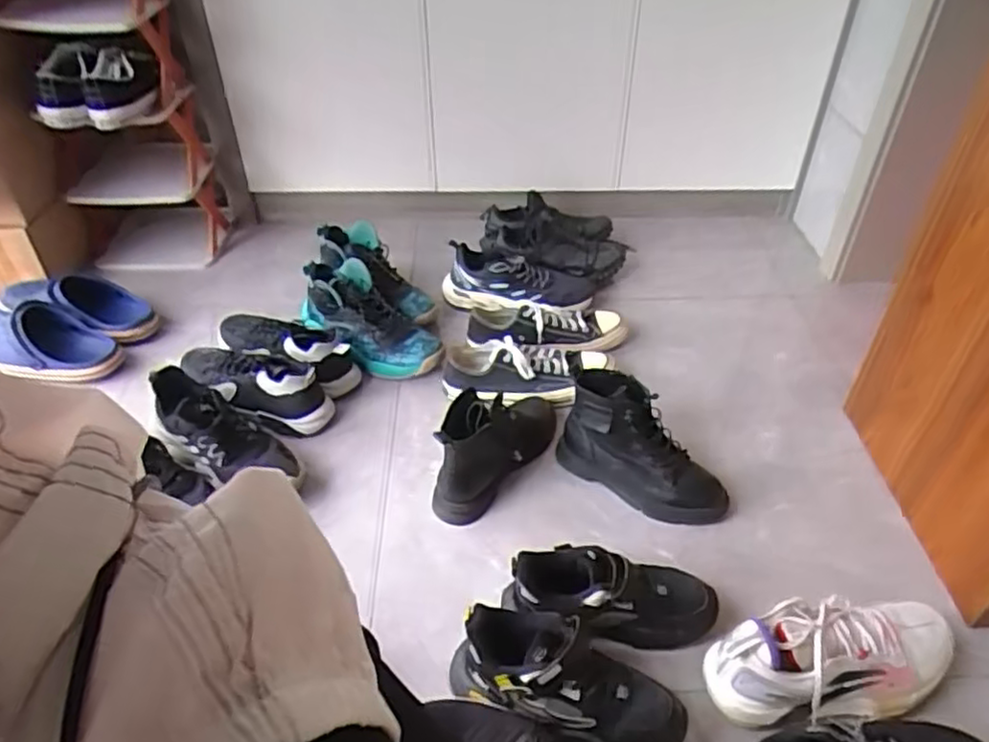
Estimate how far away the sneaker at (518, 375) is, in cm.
118.8
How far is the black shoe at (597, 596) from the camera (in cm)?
85.0
